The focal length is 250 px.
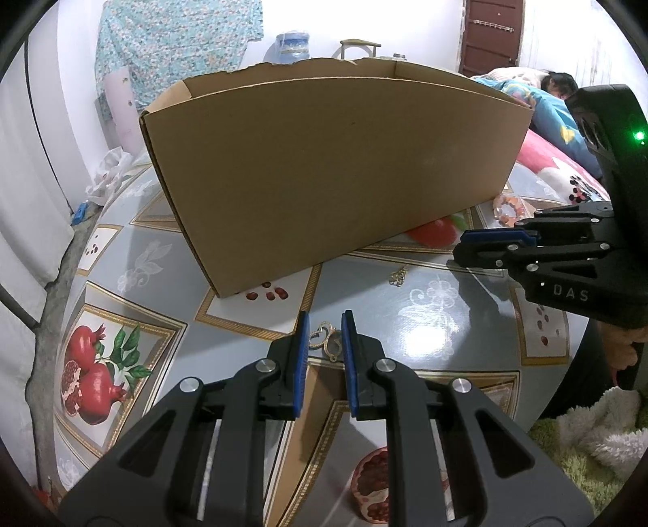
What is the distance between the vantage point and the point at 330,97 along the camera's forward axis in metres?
0.083

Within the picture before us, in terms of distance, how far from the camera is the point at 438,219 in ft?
0.637

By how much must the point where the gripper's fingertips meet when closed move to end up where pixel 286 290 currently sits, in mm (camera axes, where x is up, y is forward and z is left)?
(16, 19, 23)

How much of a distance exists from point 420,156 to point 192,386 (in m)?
0.153

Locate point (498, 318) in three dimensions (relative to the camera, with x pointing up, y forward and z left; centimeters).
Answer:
(-3.9, 13.2, -11.4)

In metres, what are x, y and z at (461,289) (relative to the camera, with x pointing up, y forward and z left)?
(-0.021, 0.149, -0.091)

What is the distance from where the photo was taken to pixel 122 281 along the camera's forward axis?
5.85 inches

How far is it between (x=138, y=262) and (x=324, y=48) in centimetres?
225.5

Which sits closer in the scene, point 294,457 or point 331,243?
point 294,457

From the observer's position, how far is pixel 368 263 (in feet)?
0.538

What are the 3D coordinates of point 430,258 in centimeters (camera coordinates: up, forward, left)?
(0.0, 16.7, -7.5)

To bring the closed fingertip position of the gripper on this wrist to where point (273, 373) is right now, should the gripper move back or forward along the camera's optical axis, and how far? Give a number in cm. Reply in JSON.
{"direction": "back", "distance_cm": 5.5}

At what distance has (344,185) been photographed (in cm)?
12.1

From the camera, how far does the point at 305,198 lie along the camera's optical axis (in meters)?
0.116

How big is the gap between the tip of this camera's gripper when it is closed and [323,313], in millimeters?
10

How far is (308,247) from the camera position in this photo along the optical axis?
144 mm

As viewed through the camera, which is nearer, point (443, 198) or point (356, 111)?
point (356, 111)

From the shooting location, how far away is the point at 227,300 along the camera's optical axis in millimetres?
143

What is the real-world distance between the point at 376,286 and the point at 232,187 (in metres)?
0.102

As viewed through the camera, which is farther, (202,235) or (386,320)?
(386,320)

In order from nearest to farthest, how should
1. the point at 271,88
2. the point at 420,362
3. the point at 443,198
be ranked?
the point at 271,88 < the point at 420,362 < the point at 443,198

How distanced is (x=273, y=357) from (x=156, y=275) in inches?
5.06

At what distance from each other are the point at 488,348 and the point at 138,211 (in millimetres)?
329

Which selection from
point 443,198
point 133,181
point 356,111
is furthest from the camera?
point 133,181

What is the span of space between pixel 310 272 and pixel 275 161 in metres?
0.080

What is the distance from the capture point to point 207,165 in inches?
3.28

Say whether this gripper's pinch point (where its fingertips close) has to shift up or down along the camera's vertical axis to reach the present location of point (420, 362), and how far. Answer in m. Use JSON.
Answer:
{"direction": "down", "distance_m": 0.020}
